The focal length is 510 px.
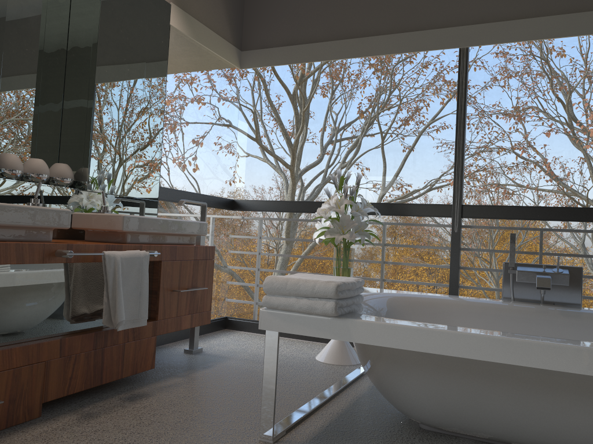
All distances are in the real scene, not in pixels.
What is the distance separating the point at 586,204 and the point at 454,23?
456 inches

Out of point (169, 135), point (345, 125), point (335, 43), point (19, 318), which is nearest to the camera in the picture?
point (19, 318)

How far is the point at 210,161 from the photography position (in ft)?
20.9

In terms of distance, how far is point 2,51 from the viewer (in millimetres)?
2355

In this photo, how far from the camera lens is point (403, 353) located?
6.53 ft

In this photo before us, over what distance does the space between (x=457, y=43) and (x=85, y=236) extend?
2746 millimetres

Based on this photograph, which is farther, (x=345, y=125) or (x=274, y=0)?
(x=345, y=125)

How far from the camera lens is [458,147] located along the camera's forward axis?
357 centimetres

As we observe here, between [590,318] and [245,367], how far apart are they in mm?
1869

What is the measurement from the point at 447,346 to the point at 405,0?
2.92m

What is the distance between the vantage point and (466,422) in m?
2.00

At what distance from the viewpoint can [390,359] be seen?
2.04m

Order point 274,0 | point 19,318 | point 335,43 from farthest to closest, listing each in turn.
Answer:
point 274,0 > point 335,43 > point 19,318

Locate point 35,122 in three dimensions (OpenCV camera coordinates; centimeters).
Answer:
(-142, -52, 279)

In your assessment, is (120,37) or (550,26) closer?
(120,37)

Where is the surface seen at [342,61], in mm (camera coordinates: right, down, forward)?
(1684, -5691, 18788)

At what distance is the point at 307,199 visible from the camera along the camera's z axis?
18345 mm

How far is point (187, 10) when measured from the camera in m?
3.65

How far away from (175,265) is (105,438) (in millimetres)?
1091

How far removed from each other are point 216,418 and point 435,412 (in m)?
0.90

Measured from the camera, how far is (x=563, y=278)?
2737mm

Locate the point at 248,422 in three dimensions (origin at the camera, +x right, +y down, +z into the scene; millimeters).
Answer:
(-201, 864, 2157)

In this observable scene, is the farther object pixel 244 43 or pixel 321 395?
pixel 244 43
